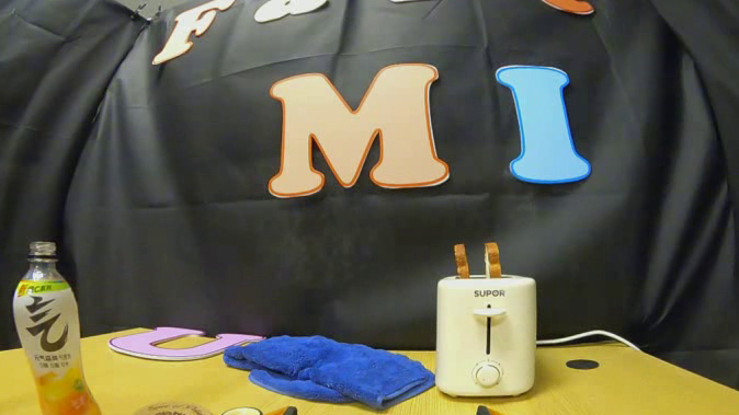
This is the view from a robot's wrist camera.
How far is point (530, 407) from me, looking through this camera in cm?
Answer:
31.5 cm
From where the camera sits, does the blue cloth located at (329, 369) lie nearer than the white toaster located at (486, 333)?
Answer:
no
What's the distance to point (408, 62) from the camera position in cm?
Answer:
76.1 cm
How far is the blue cloth located at (329, 369) to the white toaster located at (486, 333) in cm?
Answer:
22.7 cm
How long would a straight line from point (408, 62) to point (640, 134) be in cm?
Answer:
54.2 cm
How much is the distance from point (631, 105) to point (415, 217) in cm?
Answer:
56.7 cm
